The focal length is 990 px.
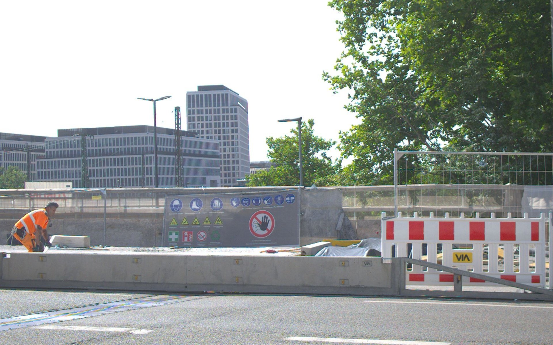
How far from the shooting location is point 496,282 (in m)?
13.2

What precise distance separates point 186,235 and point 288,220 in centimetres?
259

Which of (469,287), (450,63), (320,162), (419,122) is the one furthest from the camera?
(320,162)

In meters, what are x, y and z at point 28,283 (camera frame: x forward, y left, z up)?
(14.56, 3.64, -1.69)

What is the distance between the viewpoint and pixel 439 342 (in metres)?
9.16

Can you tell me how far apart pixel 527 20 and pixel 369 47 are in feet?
16.6

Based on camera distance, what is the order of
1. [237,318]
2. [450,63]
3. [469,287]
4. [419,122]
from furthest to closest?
[419,122] → [450,63] → [469,287] → [237,318]

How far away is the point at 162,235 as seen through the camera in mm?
24291

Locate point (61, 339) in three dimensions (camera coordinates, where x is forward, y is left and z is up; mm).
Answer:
(9382, 2028, -1610)

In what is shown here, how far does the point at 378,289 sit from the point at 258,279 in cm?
167

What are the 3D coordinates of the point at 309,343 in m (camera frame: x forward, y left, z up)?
(9.01, -0.32, -1.59)

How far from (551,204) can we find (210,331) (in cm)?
1382

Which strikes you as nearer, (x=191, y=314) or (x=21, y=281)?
(x=191, y=314)

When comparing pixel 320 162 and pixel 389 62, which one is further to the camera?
pixel 320 162

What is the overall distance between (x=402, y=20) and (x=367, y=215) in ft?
21.4

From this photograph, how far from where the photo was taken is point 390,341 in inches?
363

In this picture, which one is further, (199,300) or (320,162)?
(320,162)

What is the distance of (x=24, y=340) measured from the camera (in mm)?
9281

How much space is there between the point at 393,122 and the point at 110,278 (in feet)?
43.2

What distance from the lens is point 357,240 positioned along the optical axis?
21688mm

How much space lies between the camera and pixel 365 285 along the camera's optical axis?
1319 cm

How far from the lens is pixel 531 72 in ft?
74.2

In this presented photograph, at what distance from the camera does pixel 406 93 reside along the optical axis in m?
26.7
